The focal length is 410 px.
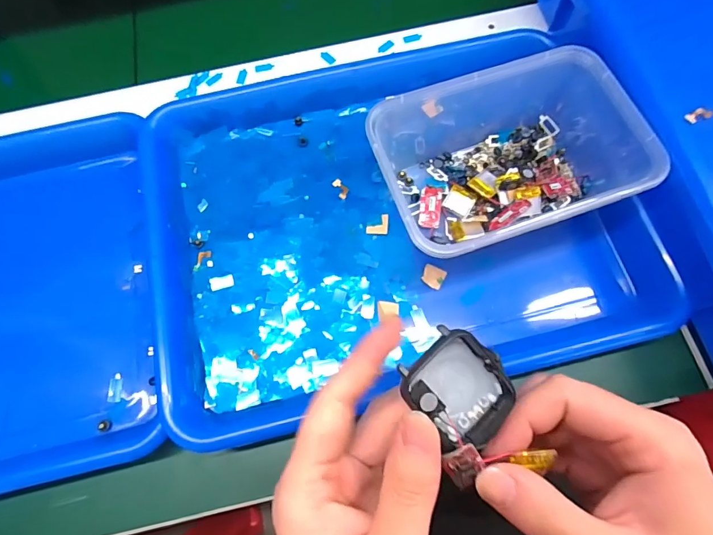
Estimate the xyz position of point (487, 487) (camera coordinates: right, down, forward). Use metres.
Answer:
(0.052, 0.088, 0.163)

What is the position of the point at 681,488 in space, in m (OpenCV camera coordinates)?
(0.120, 0.082, 0.152)

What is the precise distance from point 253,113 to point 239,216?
3.43 inches

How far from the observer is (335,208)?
0.986 ft

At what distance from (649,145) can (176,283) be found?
1.031 feet

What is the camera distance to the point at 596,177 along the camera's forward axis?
29.1cm

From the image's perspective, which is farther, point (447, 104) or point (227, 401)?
point (447, 104)

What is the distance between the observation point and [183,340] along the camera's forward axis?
259 mm

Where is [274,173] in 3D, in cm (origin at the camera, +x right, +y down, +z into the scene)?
(-6.3, -7.2, 30.9)

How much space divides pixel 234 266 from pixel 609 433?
23.2cm

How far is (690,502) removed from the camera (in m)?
0.150

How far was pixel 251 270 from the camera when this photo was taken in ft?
0.930

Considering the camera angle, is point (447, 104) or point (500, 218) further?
point (447, 104)

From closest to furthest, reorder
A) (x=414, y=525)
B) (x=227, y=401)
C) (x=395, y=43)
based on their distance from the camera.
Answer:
1. (x=414, y=525)
2. (x=227, y=401)
3. (x=395, y=43)

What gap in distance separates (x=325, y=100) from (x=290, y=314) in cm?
17.3

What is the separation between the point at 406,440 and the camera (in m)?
0.156

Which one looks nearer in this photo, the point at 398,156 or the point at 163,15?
the point at 398,156

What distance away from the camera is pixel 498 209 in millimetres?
291

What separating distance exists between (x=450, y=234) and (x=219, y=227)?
166 mm

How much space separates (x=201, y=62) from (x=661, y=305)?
48.2cm

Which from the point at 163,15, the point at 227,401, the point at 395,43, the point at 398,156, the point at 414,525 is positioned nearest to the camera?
the point at 414,525

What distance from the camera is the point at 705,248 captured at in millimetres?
236

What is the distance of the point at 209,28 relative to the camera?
0.436m
